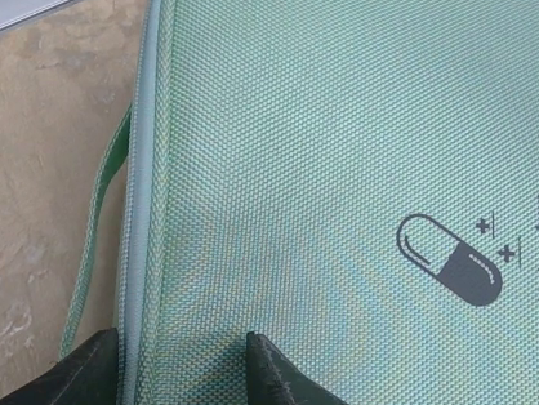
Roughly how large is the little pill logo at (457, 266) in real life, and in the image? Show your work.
Real size ≈ 4.1 cm
Edges: (400, 225), (498, 296)
Size in the image = √((498 − 400)² + (296 − 225)²) = 121 px
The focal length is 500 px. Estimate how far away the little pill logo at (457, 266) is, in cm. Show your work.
Distance = focal length × real size ÷ size in the image = 500 × 4.1 ÷ 121 = 16.9 cm
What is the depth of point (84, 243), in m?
0.234
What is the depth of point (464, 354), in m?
0.161
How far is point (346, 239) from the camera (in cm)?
16.4
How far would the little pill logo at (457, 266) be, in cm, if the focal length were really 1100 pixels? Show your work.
Distance = focal length × real size ÷ size in the image = 1100 × 4.1 ÷ 121 = 37.3 cm
